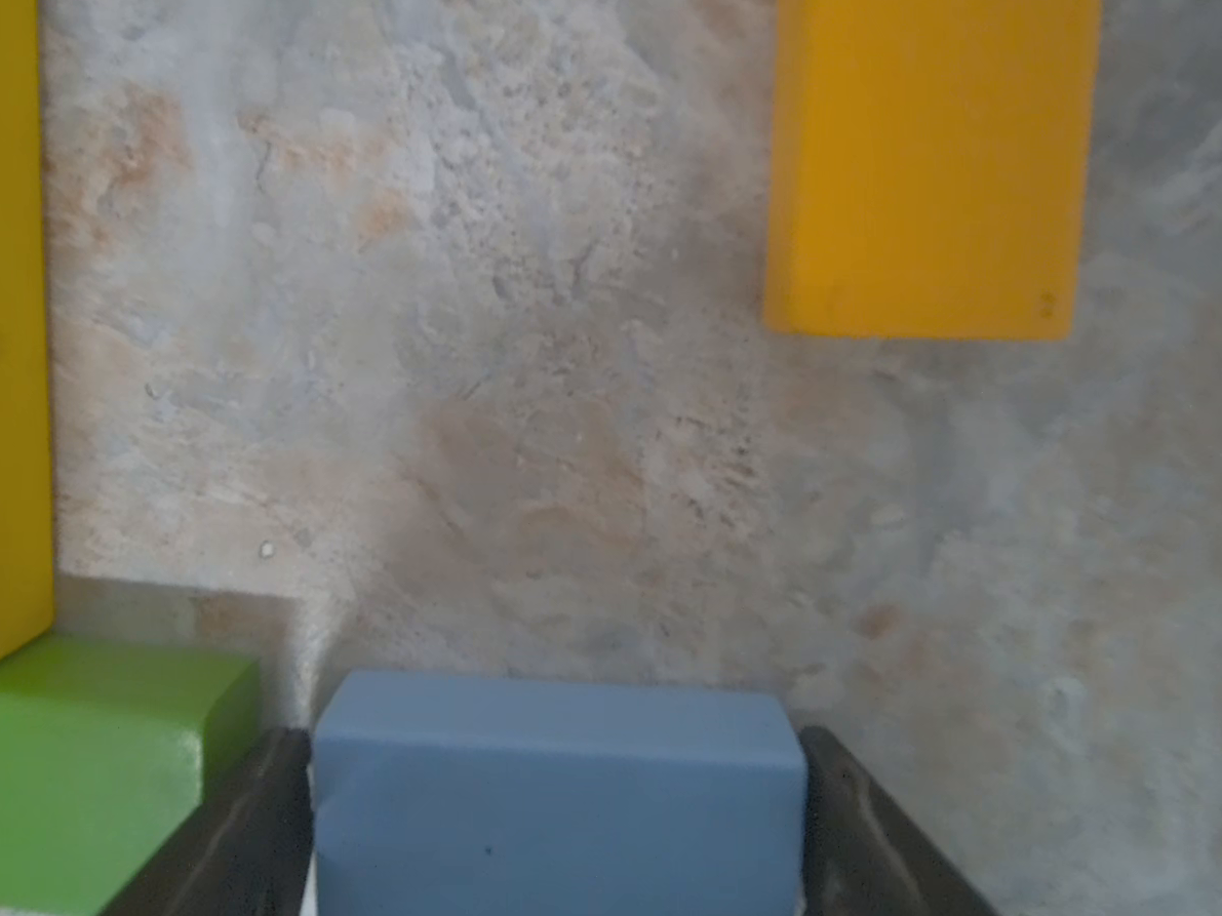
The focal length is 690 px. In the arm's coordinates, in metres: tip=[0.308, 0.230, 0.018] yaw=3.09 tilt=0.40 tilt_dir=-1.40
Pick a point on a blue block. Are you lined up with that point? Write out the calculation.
Blue block: pixel (541, 811)
Spot straight below the gripper: (545, 759)
Offset right in the image ≈ 0.001 m
Offset up in the image ≈ 0.002 m
Image right, in the arm's axes = (cos(yaw), sin(yaw)) = (cos(3.09), sin(3.09)) = (-0.999, 0.052)
Image up, in the arm's axes = (-sin(yaw), cos(yaw)) = (-0.052, -0.999)
Move = offset right × image right + offset up × image up = 0.001 × (-0.999, 0.052) + 0.002 × (-0.052, -0.999) = (-0.001, -0.002) m
Target = tip + move = (0.308, 0.230) + (-0.001, -0.002) = (0.307, 0.228) m
Length of the move = √((-0.001)² + (-0.002)²) = 0.002 m
Lined up (within 0.02 m)? 0.002 < 0.02, so yes
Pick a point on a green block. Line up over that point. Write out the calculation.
Green block: pixel (0, 786)
Spot straight below the gripper: (545, 759)
Offset right in the image ≈ -0.071 m
Offset up in the image ≈ -0.003 m
Image right, in the arm's axes = (cos(yaw), sin(yaw)) = (cos(3.09), sin(3.09)) = (-0.999, 0.052)
Image up, in the arm's axes = (-sin(yaw), cos(yaw)) = (-0.052, -0.999)
Move = offset right × image right + offset up × image up = -0.071 × (-0.999, 0.052) + (-0.003) × (-0.052, -0.999) = (0.071, -0.001) m
Target = tip + move = (0.308, 0.230) + (0.071, -0.001) = (0.379, 0.229) m
Length of the move = √(0.071² + (-0.001)²) = 0.071 m
Lined up before moving (within 0.02 m)? 0.071 ≥ 0.02, so no
